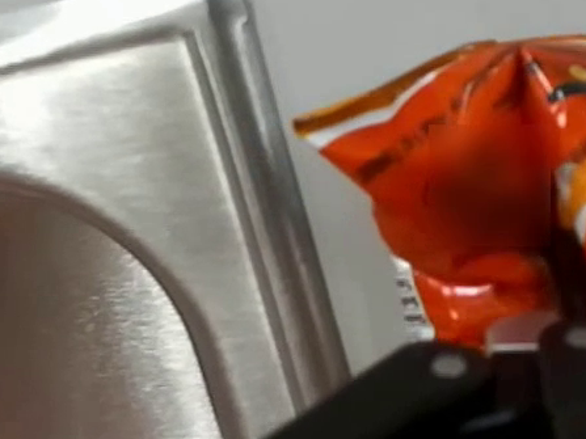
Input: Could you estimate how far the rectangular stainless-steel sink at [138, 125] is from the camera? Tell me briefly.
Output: 20.6 cm.
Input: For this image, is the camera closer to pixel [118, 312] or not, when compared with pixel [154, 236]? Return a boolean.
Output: False
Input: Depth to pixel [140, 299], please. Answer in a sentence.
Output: It's roughly 32.7 cm from the lens.
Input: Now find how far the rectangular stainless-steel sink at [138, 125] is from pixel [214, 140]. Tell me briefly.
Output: approx 1.7 cm
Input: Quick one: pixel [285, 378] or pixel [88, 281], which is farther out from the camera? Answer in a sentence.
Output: Pixel [88, 281] is the farther one.
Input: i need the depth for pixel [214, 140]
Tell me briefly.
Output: 20.2 cm.
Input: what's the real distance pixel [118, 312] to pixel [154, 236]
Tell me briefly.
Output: About 12.7 cm, straight-line.
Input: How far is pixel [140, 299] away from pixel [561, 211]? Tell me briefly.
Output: 20.1 cm or so.
